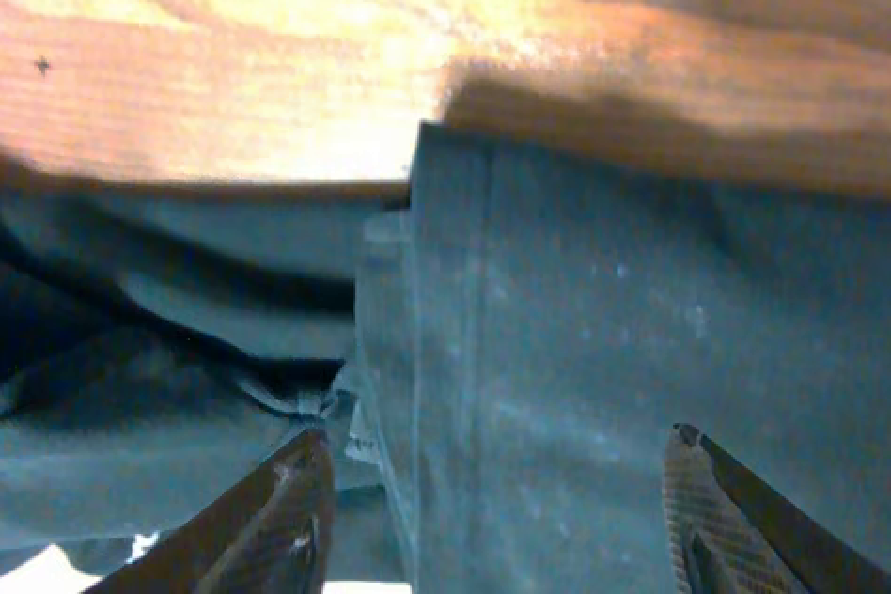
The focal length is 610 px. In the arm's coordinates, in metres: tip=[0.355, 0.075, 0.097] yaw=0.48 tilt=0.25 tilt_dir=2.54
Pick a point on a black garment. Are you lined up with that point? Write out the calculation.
Black garment: pixel (89, 393)
Where the gripper would land: (535, 292)
Error right in the picture ≈ -0.146 m
Error up in the picture ≈ -0.034 m
Picture right, in the arm's axes = (cos(yaw), sin(yaw)) = (cos(0.48), sin(0.48)) = (0.887, 0.462)
Picture up, in the arm's axes = (-sin(yaw), cos(yaw)) = (-0.462, 0.887)
Move = error right · picture right + error up · picture up = -0.146 · (0.887, 0.462) + (-0.034) · (-0.462, 0.887) = (-0.114, -0.098) m
Goal = tip + move = (0.355, 0.075) + (-0.114, -0.098) = (0.241, -0.023) m
Distance to move = √((-0.114)² + (-0.098)²) = 0.150 m
Lined up (within 0.02 m)? 0.150 ≥ 0.02, so no
